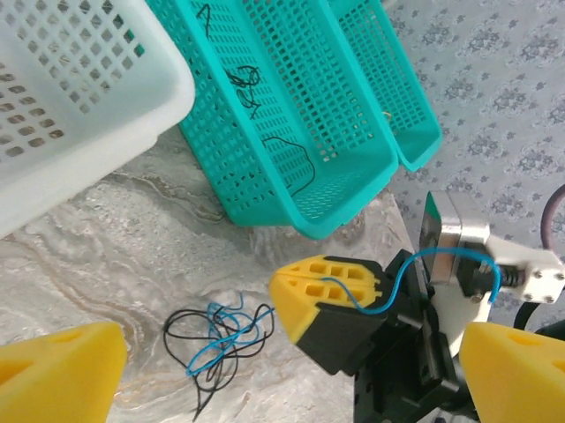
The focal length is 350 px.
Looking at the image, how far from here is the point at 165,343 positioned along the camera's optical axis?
27.2 centimetres

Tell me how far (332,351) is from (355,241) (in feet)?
1.075

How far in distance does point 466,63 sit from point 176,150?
568 mm

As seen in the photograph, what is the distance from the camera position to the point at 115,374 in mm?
90

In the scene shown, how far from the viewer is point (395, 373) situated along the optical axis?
0.615 ft

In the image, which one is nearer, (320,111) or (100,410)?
(100,410)

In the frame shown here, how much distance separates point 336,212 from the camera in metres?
0.311

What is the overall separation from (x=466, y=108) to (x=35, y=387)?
72.7 centimetres

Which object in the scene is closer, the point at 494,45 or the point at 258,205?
the point at 258,205

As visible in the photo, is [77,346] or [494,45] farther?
[494,45]

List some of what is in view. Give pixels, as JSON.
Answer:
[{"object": "blue cable", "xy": [400, 275]}]

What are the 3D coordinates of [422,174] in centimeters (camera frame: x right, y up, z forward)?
(27.8, 7.6, 70.8)

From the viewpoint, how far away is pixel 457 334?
0.616ft

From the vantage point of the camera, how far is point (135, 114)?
22.1 cm

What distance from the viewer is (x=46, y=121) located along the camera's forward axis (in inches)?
9.96

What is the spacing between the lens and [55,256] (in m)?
0.236

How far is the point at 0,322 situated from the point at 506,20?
771 millimetres

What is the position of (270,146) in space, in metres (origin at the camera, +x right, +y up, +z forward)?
(-0.021, 0.083, 0.439)
